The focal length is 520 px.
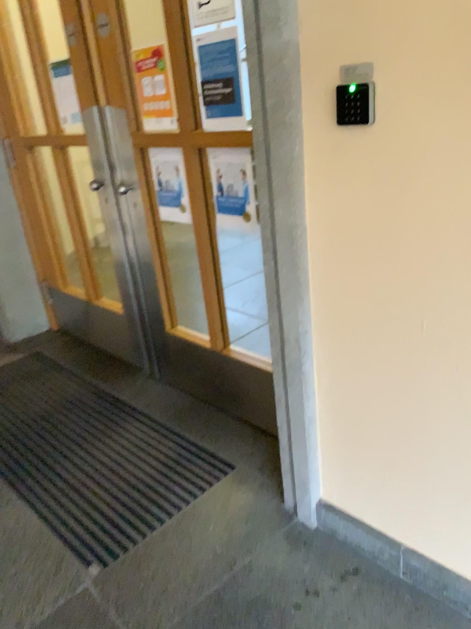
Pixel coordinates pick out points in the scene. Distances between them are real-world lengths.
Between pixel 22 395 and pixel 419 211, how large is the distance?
2310 millimetres

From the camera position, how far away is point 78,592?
1593 millimetres

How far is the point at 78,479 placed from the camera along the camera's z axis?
81.7 inches

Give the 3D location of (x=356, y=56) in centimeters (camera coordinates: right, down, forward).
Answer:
(26, -54, 113)

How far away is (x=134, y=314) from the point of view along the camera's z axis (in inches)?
104

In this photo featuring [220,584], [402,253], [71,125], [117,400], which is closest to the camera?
[402,253]

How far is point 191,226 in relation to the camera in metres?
2.12

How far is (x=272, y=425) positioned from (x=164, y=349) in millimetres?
776

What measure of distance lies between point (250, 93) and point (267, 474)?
53.2 inches

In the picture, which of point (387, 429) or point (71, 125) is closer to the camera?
point (387, 429)

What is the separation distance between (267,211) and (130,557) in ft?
3.87

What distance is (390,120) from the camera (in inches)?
43.8

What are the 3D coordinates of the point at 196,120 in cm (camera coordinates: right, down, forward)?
(-14, -68, 189)

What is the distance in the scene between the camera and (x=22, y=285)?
332 centimetres

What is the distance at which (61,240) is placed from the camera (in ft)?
10.6

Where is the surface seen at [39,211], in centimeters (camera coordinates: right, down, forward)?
(-118, -58, 317)

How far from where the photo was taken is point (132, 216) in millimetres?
2383

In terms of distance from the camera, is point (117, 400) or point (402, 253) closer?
point (402, 253)

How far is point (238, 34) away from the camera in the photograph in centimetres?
166

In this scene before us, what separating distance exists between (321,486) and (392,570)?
305 mm

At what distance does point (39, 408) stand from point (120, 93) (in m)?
1.54

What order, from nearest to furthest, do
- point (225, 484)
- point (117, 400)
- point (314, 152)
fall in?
1. point (314, 152)
2. point (225, 484)
3. point (117, 400)

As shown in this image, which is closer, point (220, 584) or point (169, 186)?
point (220, 584)
